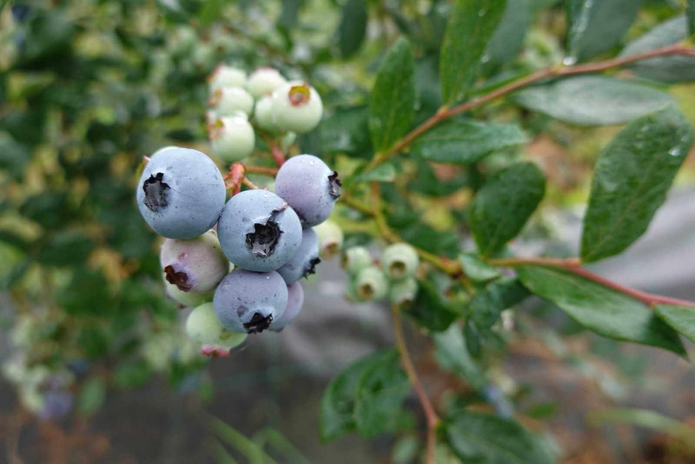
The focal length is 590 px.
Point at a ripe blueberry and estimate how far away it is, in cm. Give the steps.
Position in the image: (180, 193)
Edge pixels: (180, 238), (181, 148)
Apparent size = √((181 - 180)² + (238 - 148)²) = 90 px
Real size ≈ 1.5 cm
Depth = focal length · real size / apparent size = 590 · 1.5 / 90 = 9.8 cm
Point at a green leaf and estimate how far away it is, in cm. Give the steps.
Position in the image: (600, 307)
Edge pixels: (516, 268), (684, 350)
Apparent size = √((684 - 516)² + (350 - 268)²) = 187 px
Real size ≈ 4.3 cm
Depth = focal length · real size / apparent size = 590 · 4.3 / 187 = 13.6 cm
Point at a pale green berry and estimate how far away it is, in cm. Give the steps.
Position in the image: (210, 329)
Edge pixels: (188, 315), (238, 344)
Apparent size = √((238 - 188)² + (344 - 315)²) = 58 px
Real size ≈ 1.1 cm
Depth = focal length · real size / apparent size = 590 · 1.1 / 58 = 11.2 cm
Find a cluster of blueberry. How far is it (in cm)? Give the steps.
Position in the image: (235, 240)
Edge pixels: (182, 148), (283, 326)
Apparent size = √((283 - 182)² + (326 - 148)²) = 205 px
Real size ≈ 3.7 cm
Depth = focal length · real size / apparent size = 590 · 3.7 / 205 = 10.6 cm
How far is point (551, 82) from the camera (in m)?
0.160
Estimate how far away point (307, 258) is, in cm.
11.6
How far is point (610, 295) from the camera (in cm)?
13.8
